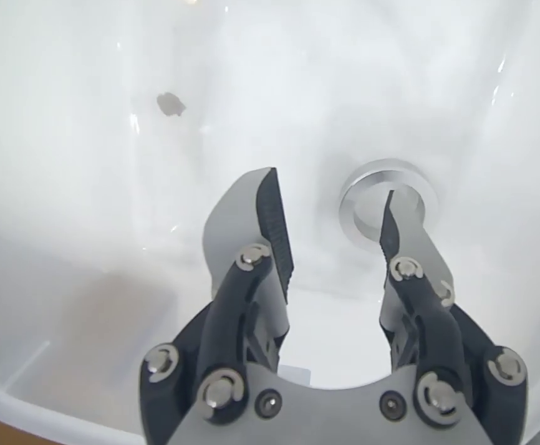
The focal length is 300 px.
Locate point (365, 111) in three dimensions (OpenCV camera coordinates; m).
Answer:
(0.044, -0.051, 0.130)

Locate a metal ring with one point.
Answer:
(351, 202)

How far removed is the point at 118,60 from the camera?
141mm

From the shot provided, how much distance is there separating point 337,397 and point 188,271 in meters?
0.15

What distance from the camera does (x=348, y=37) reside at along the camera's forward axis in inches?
4.55

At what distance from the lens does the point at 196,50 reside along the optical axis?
0.13 m

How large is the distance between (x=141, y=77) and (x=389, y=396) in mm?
159

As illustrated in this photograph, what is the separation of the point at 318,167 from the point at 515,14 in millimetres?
107

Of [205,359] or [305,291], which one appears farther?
[305,291]

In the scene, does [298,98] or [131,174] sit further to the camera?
[131,174]

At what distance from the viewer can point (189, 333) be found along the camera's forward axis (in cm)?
8.6

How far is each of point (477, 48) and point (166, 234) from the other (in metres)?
0.19

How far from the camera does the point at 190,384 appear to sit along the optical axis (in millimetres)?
78

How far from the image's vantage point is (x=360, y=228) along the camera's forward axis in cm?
15.7

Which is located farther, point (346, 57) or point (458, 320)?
point (346, 57)

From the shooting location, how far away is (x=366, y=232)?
159mm

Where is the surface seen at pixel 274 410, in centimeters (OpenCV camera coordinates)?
(0.1, 4.0, 6.6)

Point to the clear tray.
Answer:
(66, 424)

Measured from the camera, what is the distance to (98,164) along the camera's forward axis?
0.557 ft
